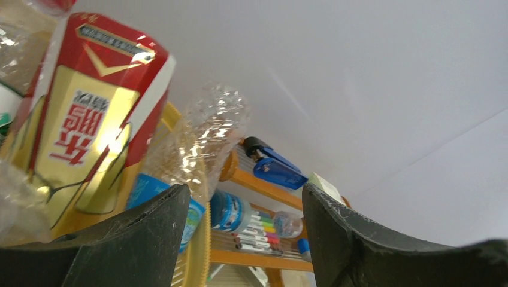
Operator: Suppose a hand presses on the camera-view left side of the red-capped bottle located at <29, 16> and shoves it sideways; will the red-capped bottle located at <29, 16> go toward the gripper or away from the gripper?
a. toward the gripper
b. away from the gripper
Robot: a.
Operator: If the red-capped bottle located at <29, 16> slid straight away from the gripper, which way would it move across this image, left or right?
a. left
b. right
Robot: a.
